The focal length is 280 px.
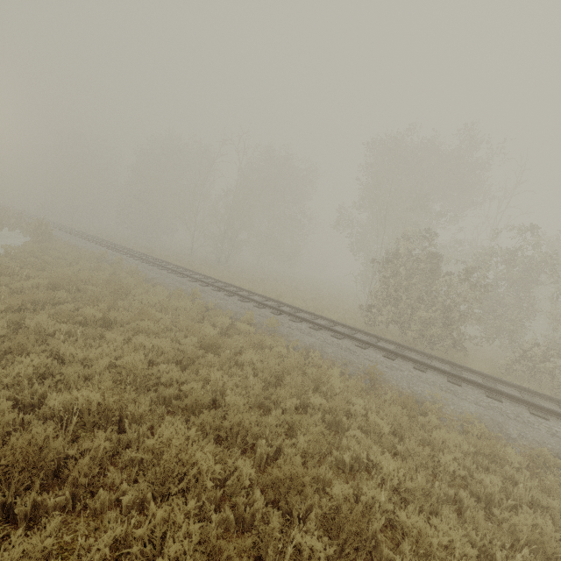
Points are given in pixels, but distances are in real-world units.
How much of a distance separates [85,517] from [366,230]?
89.2 feet

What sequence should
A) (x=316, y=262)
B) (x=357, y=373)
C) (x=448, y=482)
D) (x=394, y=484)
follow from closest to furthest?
(x=394, y=484)
(x=448, y=482)
(x=357, y=373)
(x=316, y=262)

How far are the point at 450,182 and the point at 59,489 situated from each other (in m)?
31.4

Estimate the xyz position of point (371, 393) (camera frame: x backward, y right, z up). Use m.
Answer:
(-7.93, 2.56, -3.18)

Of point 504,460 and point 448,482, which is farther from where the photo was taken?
point 504,460

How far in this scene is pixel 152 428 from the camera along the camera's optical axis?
487cm

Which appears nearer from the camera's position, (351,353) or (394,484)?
(394,484)

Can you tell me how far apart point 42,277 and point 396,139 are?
25.7 m

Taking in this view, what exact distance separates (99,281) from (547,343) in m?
18.9

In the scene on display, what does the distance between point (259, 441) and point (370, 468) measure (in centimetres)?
201

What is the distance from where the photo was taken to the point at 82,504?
10.9ft

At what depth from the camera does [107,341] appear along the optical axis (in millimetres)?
7082

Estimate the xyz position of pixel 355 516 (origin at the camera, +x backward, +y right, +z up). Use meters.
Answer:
(-3.28, 0.88, -2.76)

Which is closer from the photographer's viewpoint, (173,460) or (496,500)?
(173,460)

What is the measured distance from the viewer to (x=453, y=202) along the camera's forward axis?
83.1 feet

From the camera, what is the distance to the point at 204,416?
459 cm

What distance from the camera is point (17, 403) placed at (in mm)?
4629

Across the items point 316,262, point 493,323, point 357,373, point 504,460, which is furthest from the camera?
point 316,262

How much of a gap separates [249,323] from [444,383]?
6.85 metres

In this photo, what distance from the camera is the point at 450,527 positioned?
12.9 feet

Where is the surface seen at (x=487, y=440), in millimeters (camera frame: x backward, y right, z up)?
(-5969, 4411, -3404)
